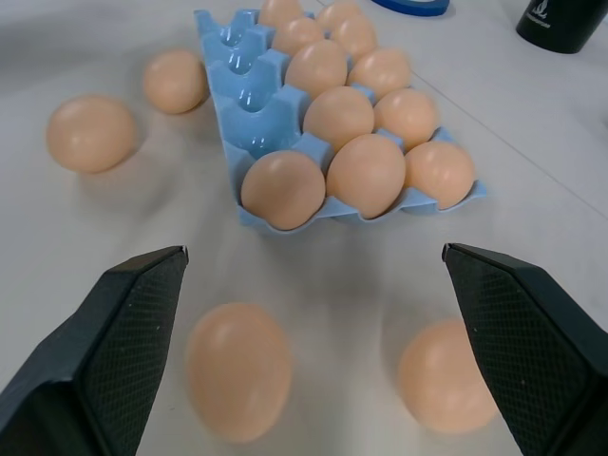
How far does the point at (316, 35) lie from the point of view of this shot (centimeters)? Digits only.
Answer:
28.3
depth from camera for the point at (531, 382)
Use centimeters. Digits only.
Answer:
6.7
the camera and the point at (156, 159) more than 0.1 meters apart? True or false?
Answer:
true
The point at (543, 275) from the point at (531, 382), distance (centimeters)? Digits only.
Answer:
2.1
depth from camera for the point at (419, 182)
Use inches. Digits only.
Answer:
8.2
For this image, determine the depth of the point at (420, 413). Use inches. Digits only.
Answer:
5.5
